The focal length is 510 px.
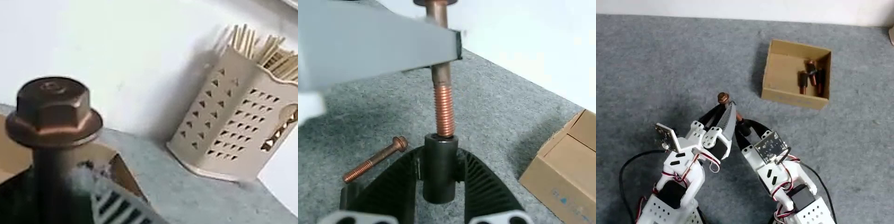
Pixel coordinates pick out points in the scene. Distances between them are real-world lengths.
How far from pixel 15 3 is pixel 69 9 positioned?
0.211 feet

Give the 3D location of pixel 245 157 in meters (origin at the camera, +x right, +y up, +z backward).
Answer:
(0.132, -0.063, -0.739)

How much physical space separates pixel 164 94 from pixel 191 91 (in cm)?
4.6

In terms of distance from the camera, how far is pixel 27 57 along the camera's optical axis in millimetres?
543

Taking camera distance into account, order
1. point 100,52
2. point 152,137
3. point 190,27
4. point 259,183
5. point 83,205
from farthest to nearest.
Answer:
point 259,183 → point 152,137 → point 190,27 → point 100,52 → point 83,205

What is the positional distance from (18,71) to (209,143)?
0.896 feet

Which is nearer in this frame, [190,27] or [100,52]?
[100,52]

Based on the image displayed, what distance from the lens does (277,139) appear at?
0.757m

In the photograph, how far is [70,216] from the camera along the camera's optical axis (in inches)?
4.63

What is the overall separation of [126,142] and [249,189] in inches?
8.32

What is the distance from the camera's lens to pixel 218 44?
27.66 inches

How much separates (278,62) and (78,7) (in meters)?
0.328

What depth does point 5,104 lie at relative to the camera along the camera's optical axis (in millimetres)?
554

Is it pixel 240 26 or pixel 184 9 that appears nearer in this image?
pixel 184 9

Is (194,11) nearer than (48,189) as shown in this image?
No

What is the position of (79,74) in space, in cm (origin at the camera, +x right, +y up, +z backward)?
(-8.1, 4.5, -59.6)

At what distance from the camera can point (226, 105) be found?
68.0 centimetres

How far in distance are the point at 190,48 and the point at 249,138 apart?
5.89 inches

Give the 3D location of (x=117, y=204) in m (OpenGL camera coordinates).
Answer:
(-0.007, -0.020, -0.110)

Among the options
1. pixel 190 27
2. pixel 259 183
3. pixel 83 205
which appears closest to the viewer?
pixel 83 205

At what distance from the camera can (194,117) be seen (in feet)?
2.329

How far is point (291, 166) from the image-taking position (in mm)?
937

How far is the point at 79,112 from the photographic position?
107 millimetres
